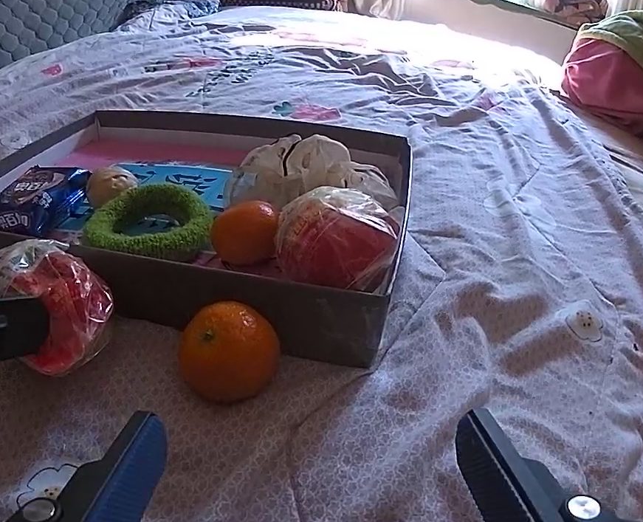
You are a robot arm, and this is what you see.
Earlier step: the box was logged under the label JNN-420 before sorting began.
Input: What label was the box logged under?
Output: JNN-420
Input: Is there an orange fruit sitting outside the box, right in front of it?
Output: Yes, an orange fruit is resting on the bedsheet in front of the box.
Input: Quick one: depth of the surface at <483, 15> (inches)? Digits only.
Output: 95.7
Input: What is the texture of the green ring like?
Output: It looks fuzzy, like soft, fluffy fabric.
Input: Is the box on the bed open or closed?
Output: The box is open, with its contents showing.
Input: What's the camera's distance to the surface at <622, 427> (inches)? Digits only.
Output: 6.7
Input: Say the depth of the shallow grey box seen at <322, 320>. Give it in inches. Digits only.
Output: 7.3
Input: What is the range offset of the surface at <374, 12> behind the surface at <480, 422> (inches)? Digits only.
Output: 87.8
